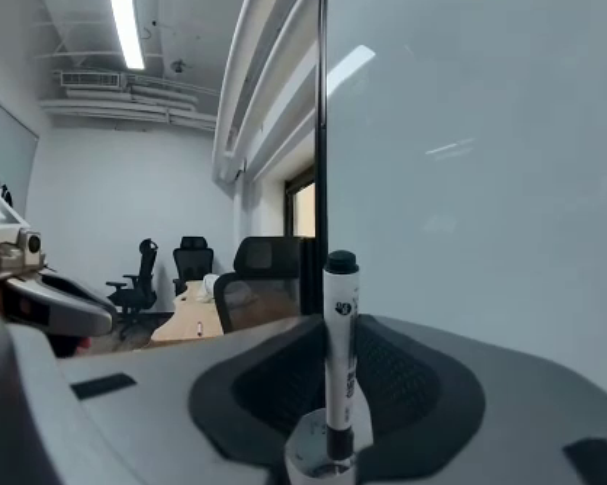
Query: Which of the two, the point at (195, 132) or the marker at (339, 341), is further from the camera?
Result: the point at (195, 132)
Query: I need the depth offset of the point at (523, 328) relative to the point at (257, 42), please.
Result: -71.6 centimetres
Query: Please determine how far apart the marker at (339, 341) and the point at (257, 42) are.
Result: 120.0 centimetres
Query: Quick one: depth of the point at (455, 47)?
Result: 7.5 centimetres
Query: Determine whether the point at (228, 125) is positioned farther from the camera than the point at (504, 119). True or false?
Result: true
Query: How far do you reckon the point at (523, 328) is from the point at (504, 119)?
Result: 9.6 centimetres
